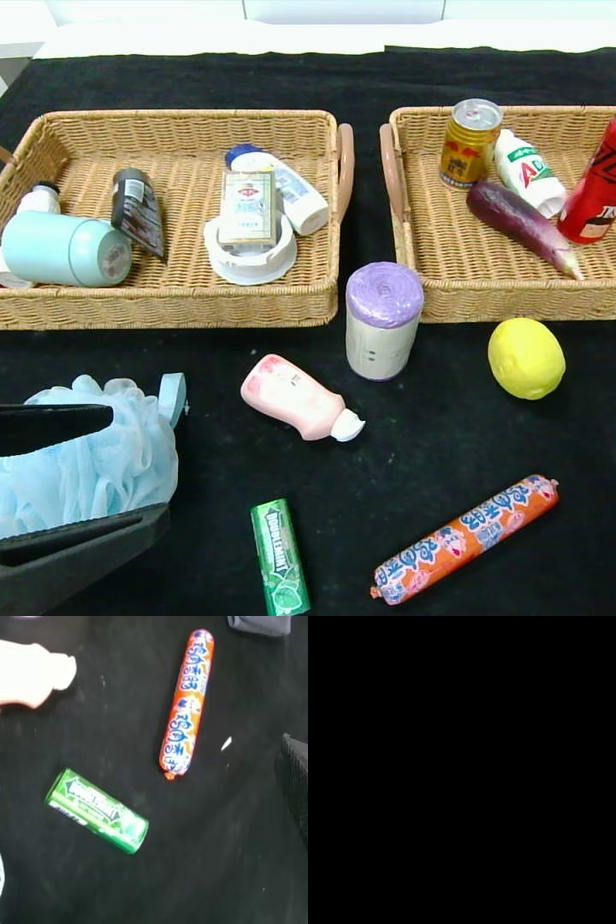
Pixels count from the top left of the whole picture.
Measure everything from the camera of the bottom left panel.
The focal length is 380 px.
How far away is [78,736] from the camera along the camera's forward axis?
30.7 centimetres

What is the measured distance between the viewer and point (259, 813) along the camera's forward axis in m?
0.400

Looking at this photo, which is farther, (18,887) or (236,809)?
(236,809)

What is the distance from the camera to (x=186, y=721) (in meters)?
0.347

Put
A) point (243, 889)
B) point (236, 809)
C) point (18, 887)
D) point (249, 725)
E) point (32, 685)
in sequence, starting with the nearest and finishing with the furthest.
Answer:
point (18, 887)
point (32, 685)
point (243, 889)
point (236, 809)
point (249, 725)

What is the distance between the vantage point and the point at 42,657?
0.281 m

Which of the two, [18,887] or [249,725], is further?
[249,725]

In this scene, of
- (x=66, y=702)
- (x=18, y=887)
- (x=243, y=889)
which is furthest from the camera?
(x=243, y=889)

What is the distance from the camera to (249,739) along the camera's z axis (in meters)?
0.423

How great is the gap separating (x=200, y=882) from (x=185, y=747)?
0.118 m

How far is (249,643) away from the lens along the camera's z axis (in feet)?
1.542

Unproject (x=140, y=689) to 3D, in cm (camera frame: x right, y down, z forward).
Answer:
(-1.4, -7.6, 35.7)

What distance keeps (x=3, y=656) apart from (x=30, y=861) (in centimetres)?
14.9

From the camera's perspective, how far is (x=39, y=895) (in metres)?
0.254

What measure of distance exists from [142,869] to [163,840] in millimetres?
33

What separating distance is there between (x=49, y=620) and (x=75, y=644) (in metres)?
0.030

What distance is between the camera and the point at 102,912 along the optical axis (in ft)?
0.908

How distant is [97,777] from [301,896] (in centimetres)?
24.7

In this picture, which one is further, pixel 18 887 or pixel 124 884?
pixel 124 884

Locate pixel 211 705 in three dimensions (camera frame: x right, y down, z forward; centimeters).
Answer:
(5.9, -6.7, 40.6)

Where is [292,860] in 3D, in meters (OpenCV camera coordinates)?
(0.140, 0.093, 0.406)

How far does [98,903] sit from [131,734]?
0.147m

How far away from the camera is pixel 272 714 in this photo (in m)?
0.457
